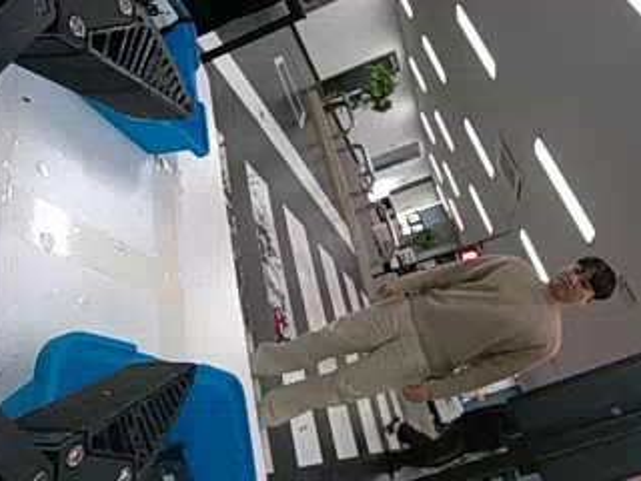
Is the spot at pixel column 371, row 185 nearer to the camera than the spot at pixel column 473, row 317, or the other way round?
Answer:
The spot at pixel column 473, row 317
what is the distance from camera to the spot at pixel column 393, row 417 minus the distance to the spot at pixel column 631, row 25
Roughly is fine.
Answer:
~2.9 m
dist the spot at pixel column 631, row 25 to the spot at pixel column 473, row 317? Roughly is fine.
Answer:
~2.2 m
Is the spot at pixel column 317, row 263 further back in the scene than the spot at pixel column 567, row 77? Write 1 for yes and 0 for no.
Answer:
1
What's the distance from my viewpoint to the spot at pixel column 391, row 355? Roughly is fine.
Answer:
~2.0 m
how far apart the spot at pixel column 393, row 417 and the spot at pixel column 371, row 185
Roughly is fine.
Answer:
~3.3 m
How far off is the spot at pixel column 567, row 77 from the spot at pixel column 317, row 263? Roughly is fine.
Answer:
~2.9 m
